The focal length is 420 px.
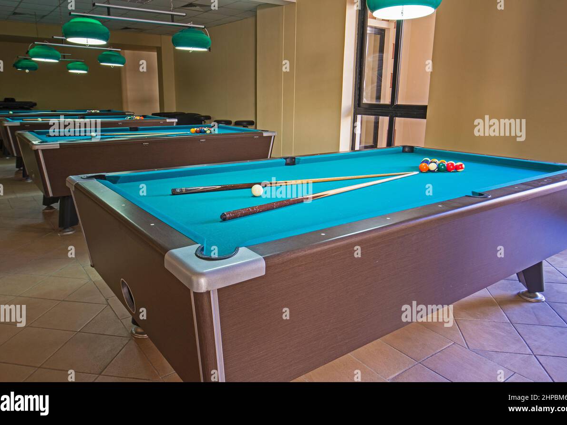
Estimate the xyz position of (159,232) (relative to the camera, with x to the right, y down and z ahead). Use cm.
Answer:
(-37, 6, 127)

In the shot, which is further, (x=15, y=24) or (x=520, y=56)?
(x=15, y=24)

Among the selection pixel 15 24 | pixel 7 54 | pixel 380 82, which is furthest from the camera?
pixel 7 54

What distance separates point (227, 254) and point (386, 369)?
122 cm

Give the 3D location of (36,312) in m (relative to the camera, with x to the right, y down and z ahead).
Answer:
(-1.40, 0.57, 2.40)

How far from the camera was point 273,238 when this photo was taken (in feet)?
4.03

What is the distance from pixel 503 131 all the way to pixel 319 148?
9.90 ft

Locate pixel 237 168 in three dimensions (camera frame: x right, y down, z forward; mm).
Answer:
(-273, -260, 2524)

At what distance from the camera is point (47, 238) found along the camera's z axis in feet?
11.9

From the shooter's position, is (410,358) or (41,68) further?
(41,68)

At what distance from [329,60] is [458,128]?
8.02 ft

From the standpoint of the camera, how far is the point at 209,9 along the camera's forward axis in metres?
7.60

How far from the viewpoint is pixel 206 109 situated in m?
10.1

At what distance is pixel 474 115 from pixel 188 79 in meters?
8.10

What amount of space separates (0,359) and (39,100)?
11781mm

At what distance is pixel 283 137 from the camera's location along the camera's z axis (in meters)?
7.44

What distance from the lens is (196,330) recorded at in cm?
106

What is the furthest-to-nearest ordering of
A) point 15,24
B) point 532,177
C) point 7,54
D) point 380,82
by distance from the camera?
point 7,54 > point 15,24 > point 380,82 > point 532,177

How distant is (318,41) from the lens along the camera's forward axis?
6.44 metres

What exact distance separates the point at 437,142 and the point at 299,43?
3.10m

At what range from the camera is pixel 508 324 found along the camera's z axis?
2338mm

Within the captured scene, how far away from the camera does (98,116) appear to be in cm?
707

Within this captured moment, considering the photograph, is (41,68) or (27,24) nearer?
(27,24)
